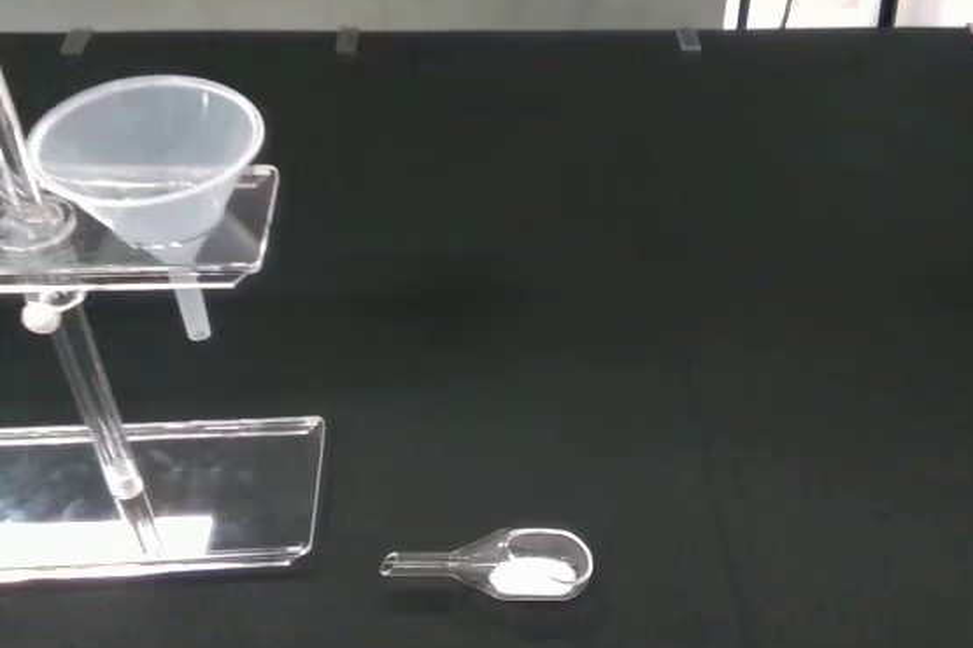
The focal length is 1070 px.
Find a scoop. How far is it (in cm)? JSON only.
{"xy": [498, 566], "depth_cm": 54.1}
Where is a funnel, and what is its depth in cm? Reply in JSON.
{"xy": [149, 153], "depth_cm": 46.7}
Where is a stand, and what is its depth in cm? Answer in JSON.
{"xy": [160, 487], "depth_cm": 57.9}
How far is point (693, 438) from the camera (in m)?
0.62
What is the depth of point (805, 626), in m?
0.53
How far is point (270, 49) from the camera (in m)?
0.94
